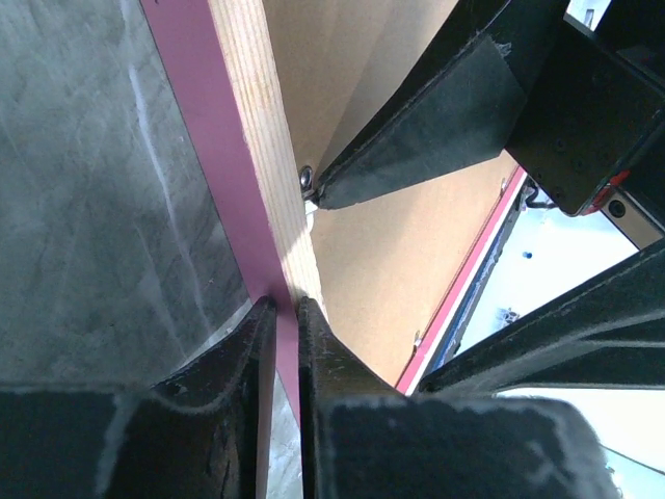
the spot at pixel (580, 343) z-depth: 4.3 inches
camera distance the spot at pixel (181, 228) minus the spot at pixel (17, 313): 1.3 inches
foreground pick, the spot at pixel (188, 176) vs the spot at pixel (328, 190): The spot at pixel (188, 176)
